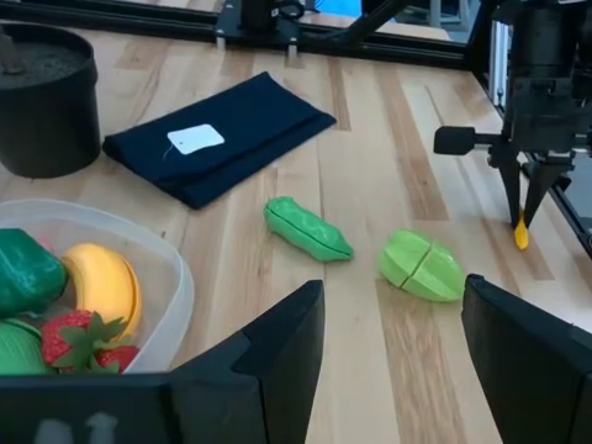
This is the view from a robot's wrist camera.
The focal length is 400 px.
Prompt: With the photo rotated by two full turns, is the green pea pod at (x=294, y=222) to the left or right of the banana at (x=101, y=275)?
[A] right
[B] left
Response: [A]

Prompt: Mirror this picture across its vertical midline: is the banana now right or left of centre?
[A] right
[B] left
Response: [A]

Prompt: If the photo were rotated 180 degrees, would the green pea pod be to the right or left of the green pepper at (x=20, y=276)?
[A] left
[B] right
Response: [A]

Prompt: If you cut the picture in two and binned the half without the green pepper at (x=20, y=276), which half, right or left, did you bin?
[A] right
[B] left
Response: [A]

